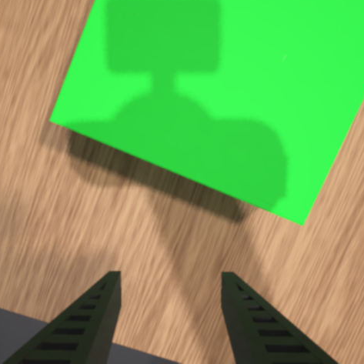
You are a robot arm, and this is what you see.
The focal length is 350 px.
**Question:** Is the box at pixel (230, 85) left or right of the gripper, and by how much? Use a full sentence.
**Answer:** Lining my fingers up with the box at pixel (230, 85) takes a sideways move of 3.4 centimeters right.

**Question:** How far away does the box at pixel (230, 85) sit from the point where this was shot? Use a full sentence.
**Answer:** From the viewpoint of this photo, the box at pixel (230, 85) is 20.2 centimeters away.

